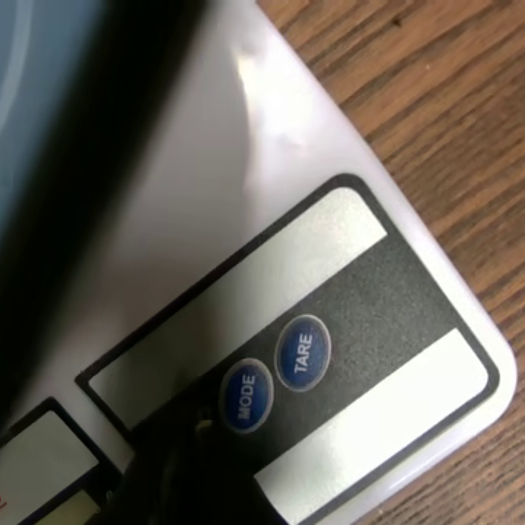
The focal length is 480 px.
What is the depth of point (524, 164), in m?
0.108
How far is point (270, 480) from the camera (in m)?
0.098
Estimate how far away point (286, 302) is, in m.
0.093
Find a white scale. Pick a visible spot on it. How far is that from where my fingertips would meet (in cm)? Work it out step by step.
Where the fingertips would meet: at (190, 431), depth ~ 9.5 cm
White scale: at (273, 299), depth ~ 9.3 cm
Forward = object depth - fingertip depth = 9.3 - 9.5 = -0.2 cm
Right of the fingertips ~ 1.6 cm
Down from the fingertips ~ -2.7 cm
Distance = sqrt(forward**2 + right**2 + down**2) = sqrt((-0.2)**2 + 1.6**2 + (-2.7)**2) = 3.1 cm
